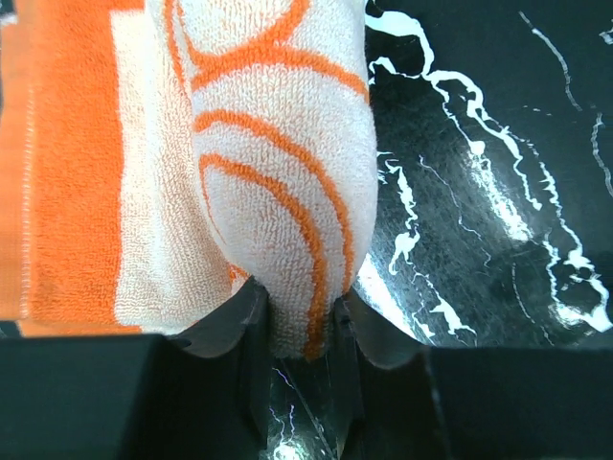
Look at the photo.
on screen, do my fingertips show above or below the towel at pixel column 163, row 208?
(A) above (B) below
B
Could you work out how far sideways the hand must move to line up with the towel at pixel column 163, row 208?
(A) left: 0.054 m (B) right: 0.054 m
A
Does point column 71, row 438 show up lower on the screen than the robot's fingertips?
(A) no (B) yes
B
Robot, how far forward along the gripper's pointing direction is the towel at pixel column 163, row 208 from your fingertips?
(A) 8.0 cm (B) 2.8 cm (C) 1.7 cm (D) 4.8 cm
C
